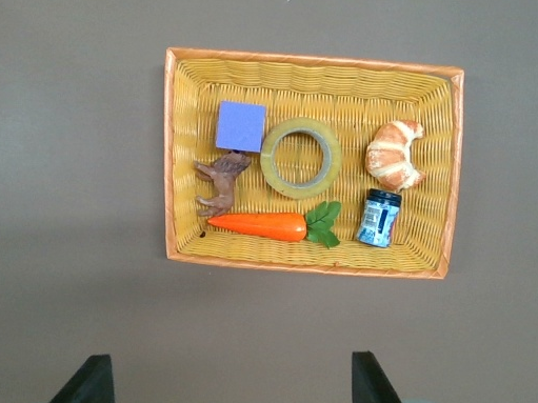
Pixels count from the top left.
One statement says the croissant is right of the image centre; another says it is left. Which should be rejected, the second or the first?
the second
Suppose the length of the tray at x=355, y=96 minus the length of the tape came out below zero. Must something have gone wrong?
yes
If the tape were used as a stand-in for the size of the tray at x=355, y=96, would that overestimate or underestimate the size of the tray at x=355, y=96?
underestimate
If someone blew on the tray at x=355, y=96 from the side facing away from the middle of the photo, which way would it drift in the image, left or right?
left
